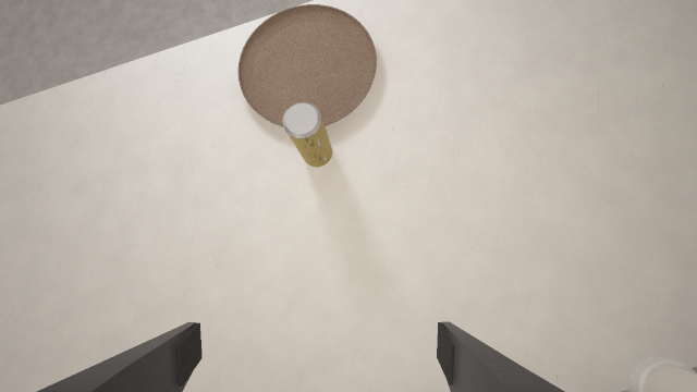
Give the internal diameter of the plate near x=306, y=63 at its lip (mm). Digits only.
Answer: 247
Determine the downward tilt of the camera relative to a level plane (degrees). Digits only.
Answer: 77
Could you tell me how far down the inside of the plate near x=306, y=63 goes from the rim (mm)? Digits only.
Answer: 17
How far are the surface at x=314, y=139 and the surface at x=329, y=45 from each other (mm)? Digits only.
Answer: 257
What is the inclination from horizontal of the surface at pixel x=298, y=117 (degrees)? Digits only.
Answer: 0
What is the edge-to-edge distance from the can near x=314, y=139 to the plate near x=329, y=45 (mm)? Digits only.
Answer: 11
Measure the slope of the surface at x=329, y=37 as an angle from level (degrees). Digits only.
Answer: 0
